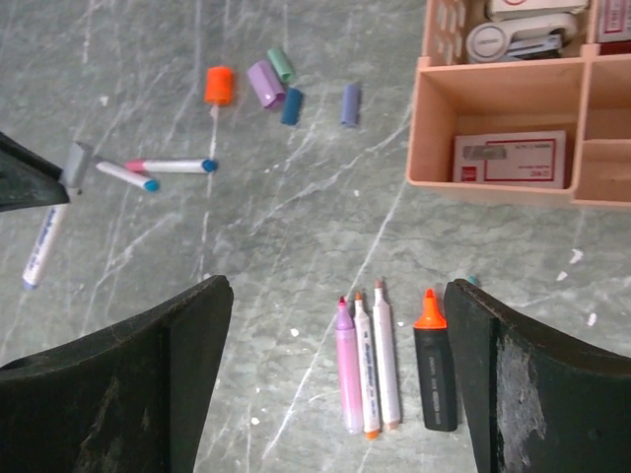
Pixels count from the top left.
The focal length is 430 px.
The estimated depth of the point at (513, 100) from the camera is 24.2 centimetres.
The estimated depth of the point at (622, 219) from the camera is 24.6 centimetres.
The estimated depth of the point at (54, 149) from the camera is 57.1 centimetres.
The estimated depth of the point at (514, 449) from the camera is 8.1 centimetres.
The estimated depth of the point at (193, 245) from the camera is 43.8 centimetres.
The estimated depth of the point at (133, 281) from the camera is 48.6 centimetres.
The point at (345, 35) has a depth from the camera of 35.2 centimetres.
